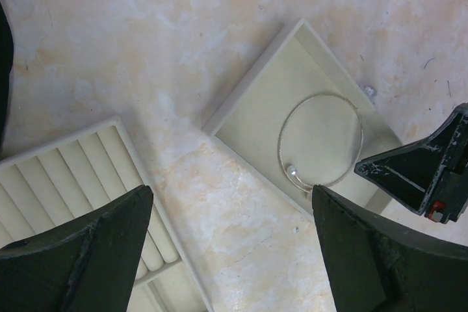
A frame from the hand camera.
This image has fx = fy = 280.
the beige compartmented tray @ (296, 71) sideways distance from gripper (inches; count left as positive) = -2.6
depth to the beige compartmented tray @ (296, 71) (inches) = 11.1
